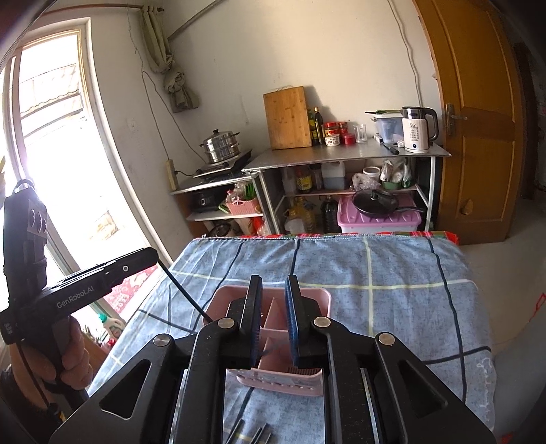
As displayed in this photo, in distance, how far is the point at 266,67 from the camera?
117.3 centimetres

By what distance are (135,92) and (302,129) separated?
4.092 ft

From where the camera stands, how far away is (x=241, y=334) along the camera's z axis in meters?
0.07

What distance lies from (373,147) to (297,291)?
1.20 metres

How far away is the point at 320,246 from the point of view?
48.9cm

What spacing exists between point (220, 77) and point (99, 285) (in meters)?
1.72

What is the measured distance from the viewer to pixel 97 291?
0.347 feet

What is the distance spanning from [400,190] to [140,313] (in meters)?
1.52

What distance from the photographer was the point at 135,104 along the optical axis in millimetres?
1047

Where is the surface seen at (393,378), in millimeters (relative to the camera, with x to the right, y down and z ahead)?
(38, 47, 45)

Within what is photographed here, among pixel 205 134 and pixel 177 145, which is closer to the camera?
pixel 177 145

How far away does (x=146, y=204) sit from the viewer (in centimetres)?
126.1

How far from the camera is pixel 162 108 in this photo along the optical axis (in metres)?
1.26

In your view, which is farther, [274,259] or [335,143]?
[335,143]

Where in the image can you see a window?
[51, 137]

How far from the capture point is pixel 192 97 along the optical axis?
1.42 meters

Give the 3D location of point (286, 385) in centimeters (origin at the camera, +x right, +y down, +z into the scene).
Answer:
(1.9, 20.7, 22.3)

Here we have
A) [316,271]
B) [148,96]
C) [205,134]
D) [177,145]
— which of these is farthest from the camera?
[205,134]
